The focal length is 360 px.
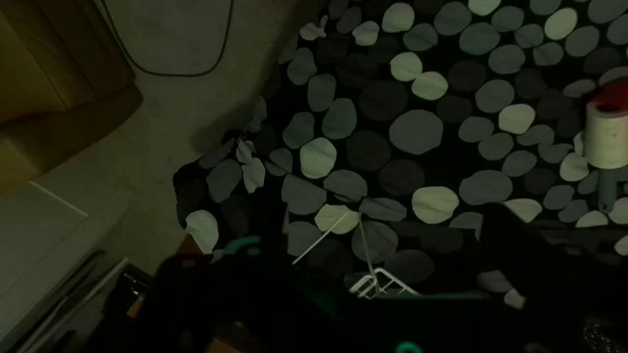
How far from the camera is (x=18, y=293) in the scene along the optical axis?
1.211m

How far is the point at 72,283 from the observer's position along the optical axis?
1.717 metres

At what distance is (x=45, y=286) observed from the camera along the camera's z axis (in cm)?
129.0

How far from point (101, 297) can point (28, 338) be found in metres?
0.419

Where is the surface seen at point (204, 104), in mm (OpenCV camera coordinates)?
(-347, -229, 1121)

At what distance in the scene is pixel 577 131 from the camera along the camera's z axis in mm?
314

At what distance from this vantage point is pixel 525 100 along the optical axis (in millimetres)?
313

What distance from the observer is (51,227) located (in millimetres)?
1355

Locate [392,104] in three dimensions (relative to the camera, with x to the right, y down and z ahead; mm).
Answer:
(70, -67, 329)

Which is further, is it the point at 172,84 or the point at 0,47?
the point at 172,84

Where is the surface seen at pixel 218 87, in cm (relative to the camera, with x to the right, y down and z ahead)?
(-29.2, -27.2, 107.9)

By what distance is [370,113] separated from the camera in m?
0.336

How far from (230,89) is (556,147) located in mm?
926

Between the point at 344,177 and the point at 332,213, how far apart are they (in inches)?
1.53

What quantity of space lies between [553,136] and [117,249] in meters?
1.846

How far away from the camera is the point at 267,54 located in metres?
1.007

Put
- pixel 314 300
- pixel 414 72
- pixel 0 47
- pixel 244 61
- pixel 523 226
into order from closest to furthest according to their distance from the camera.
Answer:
pixel 314 300 < pixel 523 226 < pixel 414 72 < pixel 0 47 < pixel 244 61

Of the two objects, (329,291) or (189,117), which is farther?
(189,117)

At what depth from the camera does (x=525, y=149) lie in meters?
0.322

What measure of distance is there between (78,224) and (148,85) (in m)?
0.733

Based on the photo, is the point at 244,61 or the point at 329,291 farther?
the point at 244,61

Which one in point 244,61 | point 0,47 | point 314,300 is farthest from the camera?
point 244,61

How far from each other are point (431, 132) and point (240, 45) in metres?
0.814
